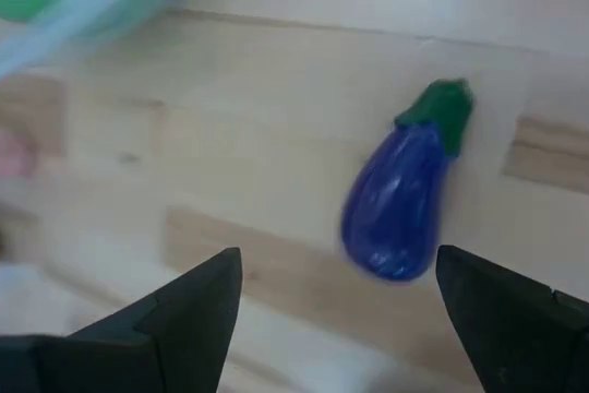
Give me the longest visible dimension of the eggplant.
2.7 inches
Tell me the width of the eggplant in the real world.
1.1 inches
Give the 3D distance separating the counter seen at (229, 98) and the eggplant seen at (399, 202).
3.7 inches
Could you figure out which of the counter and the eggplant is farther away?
the counter
